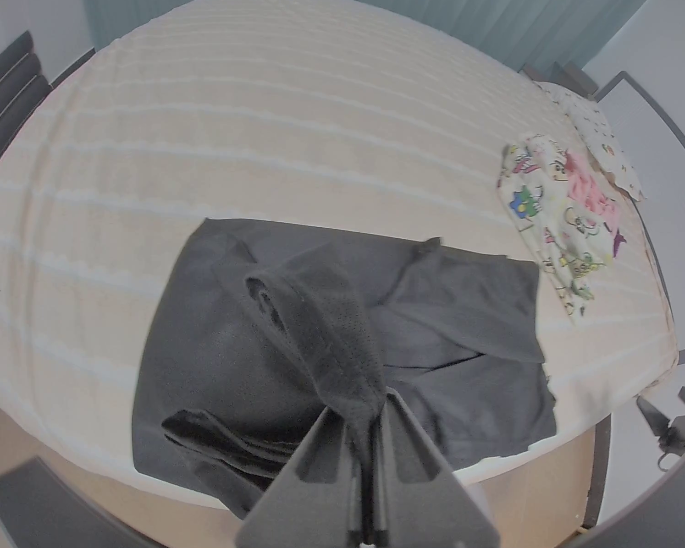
Q1. Tell me the distance from the viewpoint to the point at x=500, y=317.
A1. 21.1 centimetres

Q2. What is the true 3D distance from the point at x=288, y=148 to the point at x=223, y=336?
A2. 20.7 centimetres

Q3. Depth estimate for the point at x=380, y=133, please.
A3. 29.4 centimetres

Q4. How far do you reckon the point at x=500, y=317 is from the point at x=492, y=168?
A4. 27.3 centimetres

Q5. The point at x=223, y=336 and the point at x=563, y=391: how much farther off is the second one?
A5. 6.0 centimetres

Q6. how far apart the point at x=563, y=391 and the point at x=286, y=140
A6. 48.1 centimetres

Q7. Depth to the point at x=492, y=168, please.
A7. 33.5 centimetres

Q8. Report the depth value at the point at x=288, y=148.
A8. 25.0 centimetres

